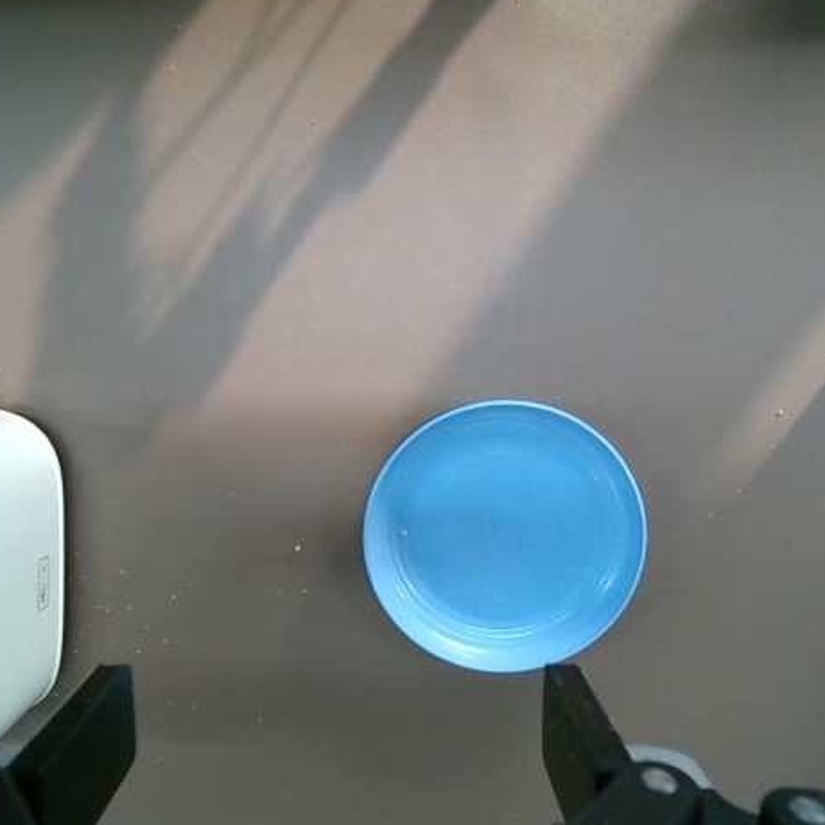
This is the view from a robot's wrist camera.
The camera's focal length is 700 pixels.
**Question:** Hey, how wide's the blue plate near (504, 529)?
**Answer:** Approximately 7.9 inches

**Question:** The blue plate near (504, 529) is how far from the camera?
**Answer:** Approximately 20.0 inches

